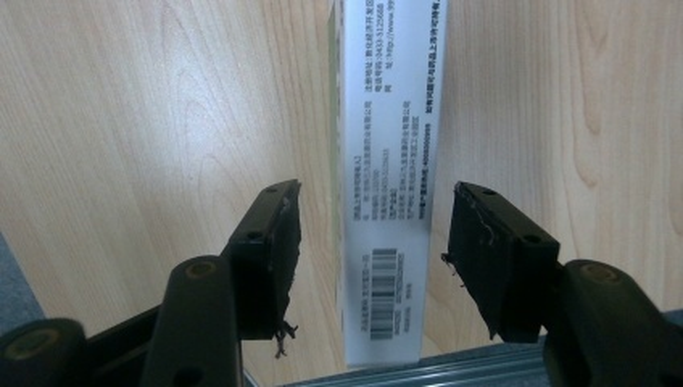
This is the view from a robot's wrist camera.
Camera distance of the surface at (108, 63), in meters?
0.175 m
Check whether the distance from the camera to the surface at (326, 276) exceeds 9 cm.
Yes
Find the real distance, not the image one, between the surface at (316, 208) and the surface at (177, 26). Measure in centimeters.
11.9 cm
